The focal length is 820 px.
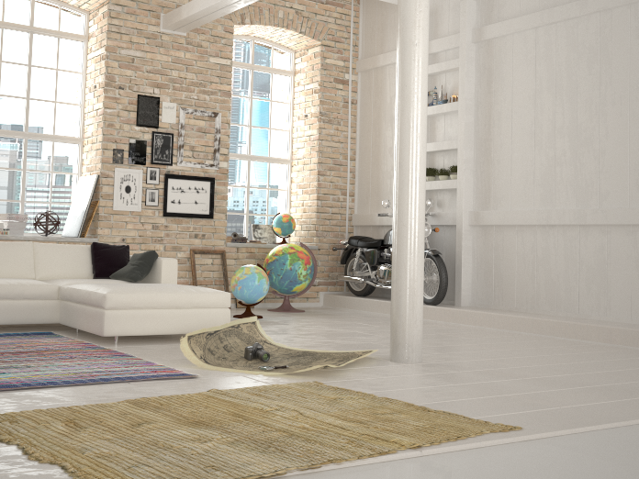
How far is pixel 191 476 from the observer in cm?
291

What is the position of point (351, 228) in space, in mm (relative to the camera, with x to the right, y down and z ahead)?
(448, -156, 11835)

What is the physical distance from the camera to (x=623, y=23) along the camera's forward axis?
848 cm

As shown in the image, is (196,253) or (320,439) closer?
(320,439)

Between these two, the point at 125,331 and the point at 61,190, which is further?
the point at 61,190

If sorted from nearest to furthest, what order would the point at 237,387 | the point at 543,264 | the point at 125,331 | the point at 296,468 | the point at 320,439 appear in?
the point at 296,468, the point at 320,439, the point at 237,387, the point at 125,331, the point at 543,264

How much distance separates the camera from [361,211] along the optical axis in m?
11.8

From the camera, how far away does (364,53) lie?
1184 centimetres

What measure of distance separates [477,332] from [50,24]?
629 cm

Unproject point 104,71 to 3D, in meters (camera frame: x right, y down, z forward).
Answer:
(-2.59, -2.03, 9.62)

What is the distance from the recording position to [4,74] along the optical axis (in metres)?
9.55

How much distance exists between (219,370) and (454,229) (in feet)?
18.2

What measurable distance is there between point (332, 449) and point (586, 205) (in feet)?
20.2

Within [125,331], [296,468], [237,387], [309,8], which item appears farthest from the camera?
[309,8]

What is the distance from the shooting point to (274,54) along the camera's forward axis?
11.8 m

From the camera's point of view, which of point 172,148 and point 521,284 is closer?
point 521,284

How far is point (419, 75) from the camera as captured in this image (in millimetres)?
6120

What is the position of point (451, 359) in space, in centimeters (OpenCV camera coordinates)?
(101, 92, 644)

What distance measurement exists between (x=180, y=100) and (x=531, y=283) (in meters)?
4.76

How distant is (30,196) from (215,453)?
736 centimetres

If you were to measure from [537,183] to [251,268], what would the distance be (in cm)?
335

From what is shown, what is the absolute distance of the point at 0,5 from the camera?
31.2ft

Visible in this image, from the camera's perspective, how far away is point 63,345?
627cm
